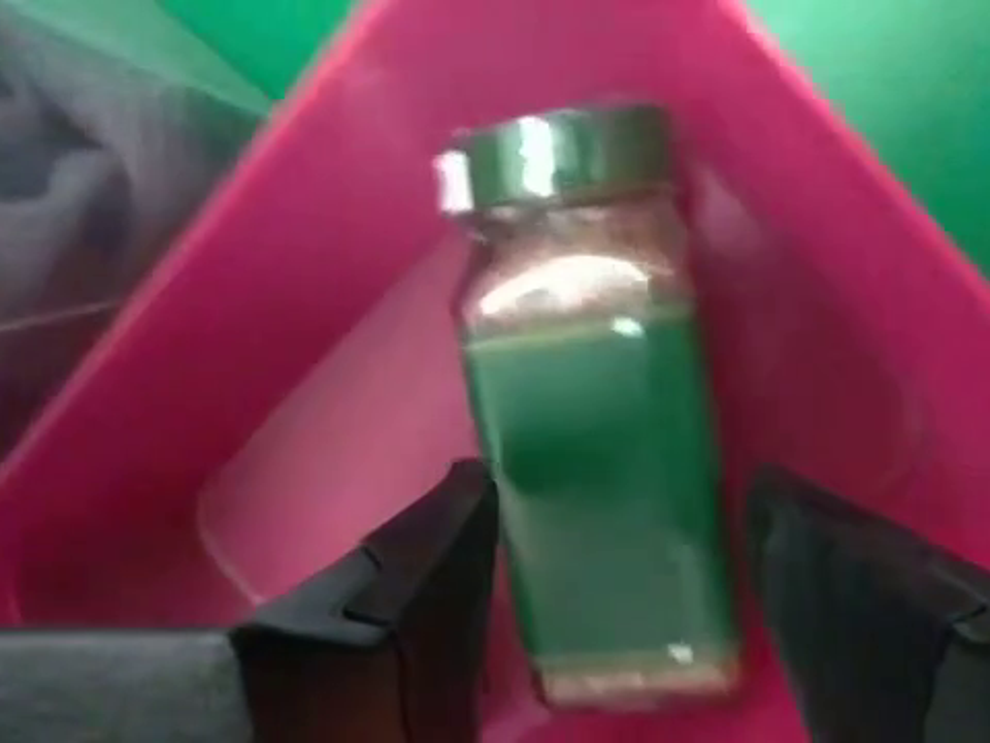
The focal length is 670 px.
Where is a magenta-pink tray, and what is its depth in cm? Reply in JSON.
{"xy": [199, 413], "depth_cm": 14.5}
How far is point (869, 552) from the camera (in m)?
0.070
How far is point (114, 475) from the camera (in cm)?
14.2
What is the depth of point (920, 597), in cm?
6.2
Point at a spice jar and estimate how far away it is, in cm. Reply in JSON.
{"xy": [590, 413], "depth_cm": 10.6}
